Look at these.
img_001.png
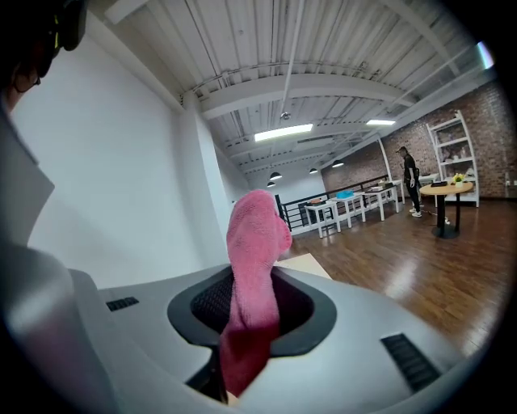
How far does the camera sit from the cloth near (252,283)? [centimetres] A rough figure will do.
8 centimeters.

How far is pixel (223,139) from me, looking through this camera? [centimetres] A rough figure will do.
281 centimeters.

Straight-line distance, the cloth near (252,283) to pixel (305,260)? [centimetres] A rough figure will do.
84 centimeters.

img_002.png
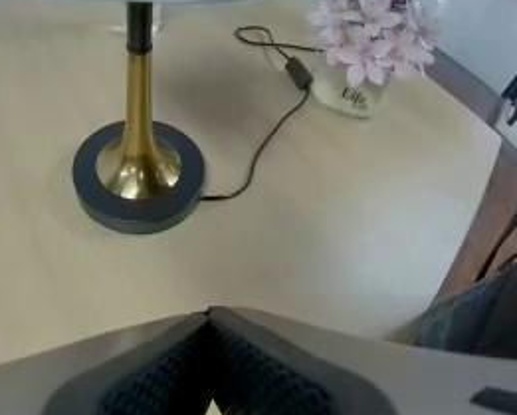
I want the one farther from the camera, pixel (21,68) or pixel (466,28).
Pixel (466,28).

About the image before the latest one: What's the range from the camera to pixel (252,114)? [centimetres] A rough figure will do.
215 centimeters.

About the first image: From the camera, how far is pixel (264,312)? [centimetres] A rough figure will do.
8 centimeters.

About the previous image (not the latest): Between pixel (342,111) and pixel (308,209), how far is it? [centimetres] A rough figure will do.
284 centimeters.

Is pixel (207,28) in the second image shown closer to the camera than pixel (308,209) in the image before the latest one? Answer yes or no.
Yes.

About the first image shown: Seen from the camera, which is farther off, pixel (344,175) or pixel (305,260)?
Pixel (344,175).

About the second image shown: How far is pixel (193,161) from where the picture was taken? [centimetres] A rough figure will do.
30 centimeters.

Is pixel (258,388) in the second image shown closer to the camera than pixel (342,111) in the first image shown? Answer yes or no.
Yes.

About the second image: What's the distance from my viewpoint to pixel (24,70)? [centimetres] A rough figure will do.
32 centimeters.

